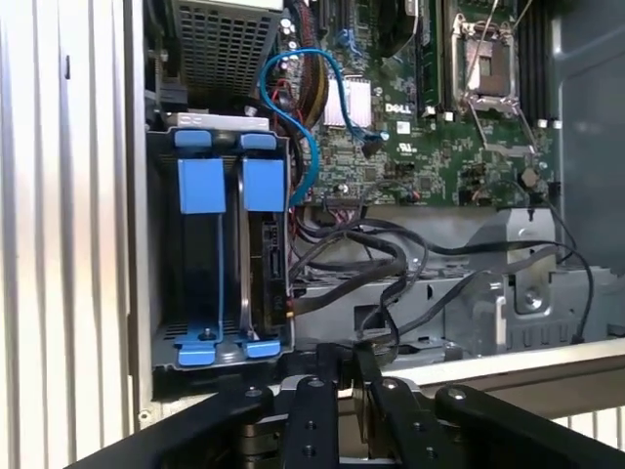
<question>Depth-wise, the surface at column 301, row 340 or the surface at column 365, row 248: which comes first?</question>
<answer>The surface at column 301, row 340</answer>
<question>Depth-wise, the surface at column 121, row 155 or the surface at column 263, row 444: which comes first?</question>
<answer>The surface at column 263, row 444</answer>
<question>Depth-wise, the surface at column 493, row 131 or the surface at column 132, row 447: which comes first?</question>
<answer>The surface at column 132, row 447</answer>
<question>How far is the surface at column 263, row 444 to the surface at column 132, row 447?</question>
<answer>31 mm</answer>
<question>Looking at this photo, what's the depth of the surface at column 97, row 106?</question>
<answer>308 mm</answer>
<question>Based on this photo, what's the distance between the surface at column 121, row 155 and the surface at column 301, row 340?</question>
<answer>208 mm</answer>
